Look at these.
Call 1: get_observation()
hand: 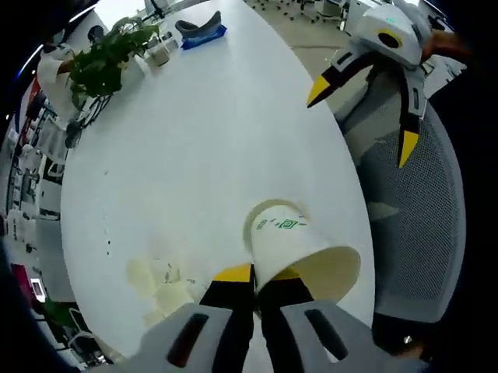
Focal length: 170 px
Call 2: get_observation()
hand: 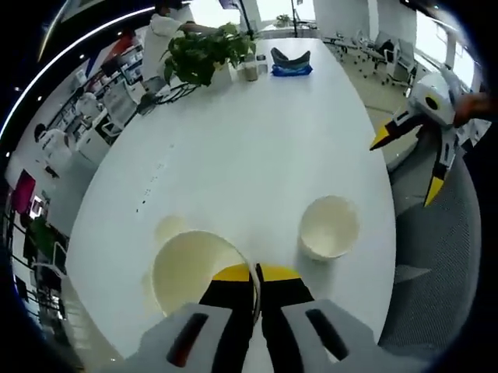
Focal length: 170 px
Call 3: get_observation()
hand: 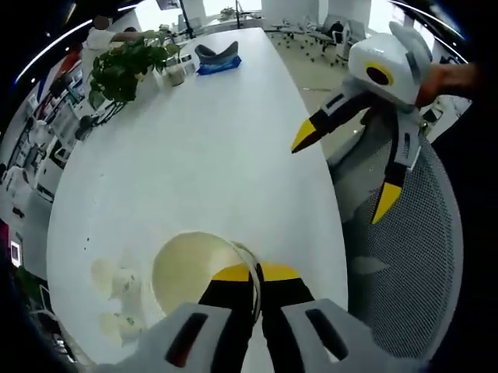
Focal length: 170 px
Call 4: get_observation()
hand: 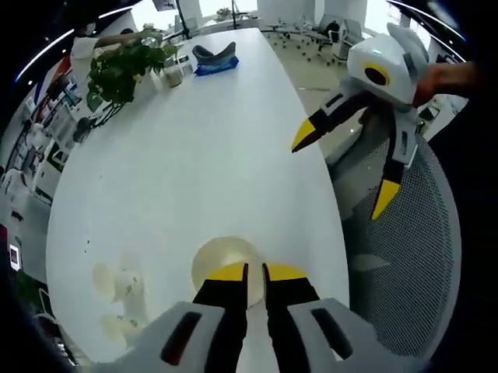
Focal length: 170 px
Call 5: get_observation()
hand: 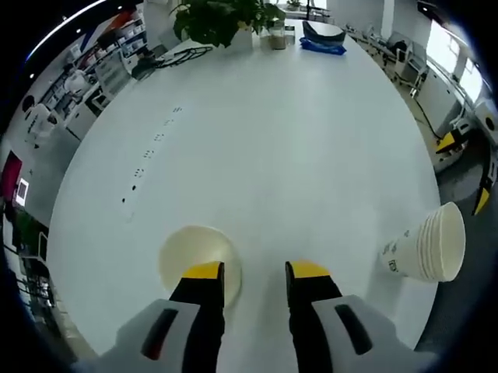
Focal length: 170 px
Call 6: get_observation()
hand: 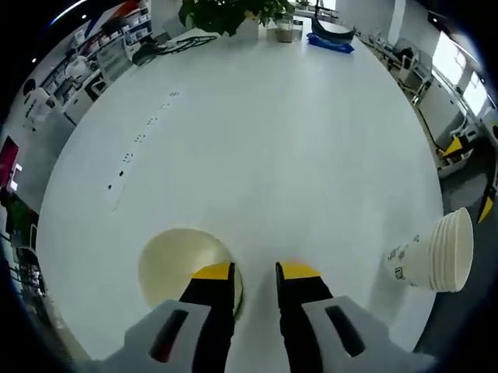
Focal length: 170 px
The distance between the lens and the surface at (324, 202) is 17.7 centimetres.
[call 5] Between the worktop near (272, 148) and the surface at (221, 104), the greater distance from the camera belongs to the surface at (221, 104).
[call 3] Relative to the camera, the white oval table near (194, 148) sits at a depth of 33.9 centimetres.
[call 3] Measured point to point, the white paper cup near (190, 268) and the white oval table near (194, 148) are 27.1 centimetres apart.
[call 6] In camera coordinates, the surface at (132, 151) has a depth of 22.9 centimetres.
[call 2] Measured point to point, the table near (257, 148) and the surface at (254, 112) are 15.7 centimetres apart.
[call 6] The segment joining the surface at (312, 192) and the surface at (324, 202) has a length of 1.9 centimetres.
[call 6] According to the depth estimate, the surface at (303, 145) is 21.1 centimetres from the camera.
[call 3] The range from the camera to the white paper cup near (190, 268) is 13.1 centimetres.
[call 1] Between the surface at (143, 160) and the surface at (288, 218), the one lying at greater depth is the surface at (143, 160).
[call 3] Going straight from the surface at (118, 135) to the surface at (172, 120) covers 25.1 centimetres.
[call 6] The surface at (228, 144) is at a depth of 21.7 centimetres.
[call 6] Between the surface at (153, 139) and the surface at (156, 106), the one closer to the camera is the surface at (153, 139).
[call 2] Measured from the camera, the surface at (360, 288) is 19.0 centimetres away.
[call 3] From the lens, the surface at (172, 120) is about 39.7 centimetres away.
